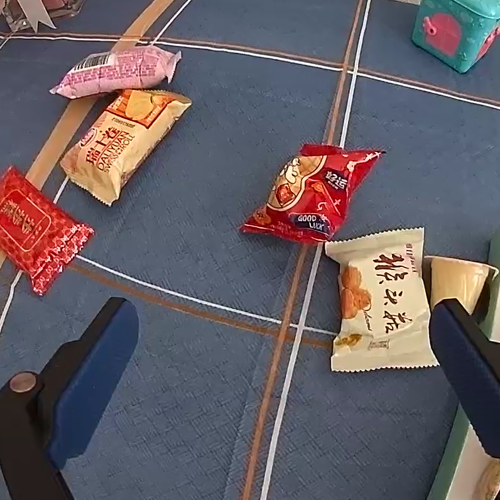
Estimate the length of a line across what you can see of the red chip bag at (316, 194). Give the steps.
True size ≈ 4.7 cm
Edges: (282, 169), (345, 215)
Size in the image = √((345 - 282)² + (215 - 169)²) = 78 px
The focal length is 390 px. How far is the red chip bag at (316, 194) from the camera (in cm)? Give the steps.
Depth = focal length · true size / size in the image = 390 · 4.7 / 78 = 23.5 cm
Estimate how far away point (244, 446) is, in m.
0.18
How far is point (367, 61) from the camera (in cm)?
33.9
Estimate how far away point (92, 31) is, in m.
0.37
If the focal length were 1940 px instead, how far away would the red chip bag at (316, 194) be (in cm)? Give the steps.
Depth = focal length · true size / size in the image = 1940 · 4.7 / 78 = 116.9 cm
